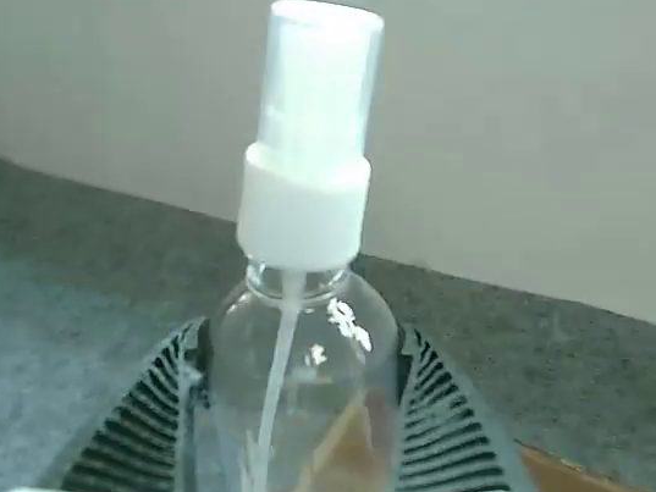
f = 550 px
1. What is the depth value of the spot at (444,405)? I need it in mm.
Close to 97 millimeters.
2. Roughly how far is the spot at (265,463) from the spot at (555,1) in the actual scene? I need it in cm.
Roughly 25.8 centimeters in a straight line.
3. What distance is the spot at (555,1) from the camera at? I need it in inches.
Looks like 10.6 inches.
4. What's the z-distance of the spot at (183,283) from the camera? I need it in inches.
Roughly 14.8 inches from the viewpoint.
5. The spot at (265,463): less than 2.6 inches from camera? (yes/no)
no
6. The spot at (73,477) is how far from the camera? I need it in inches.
About 3.1 inches from the camera.
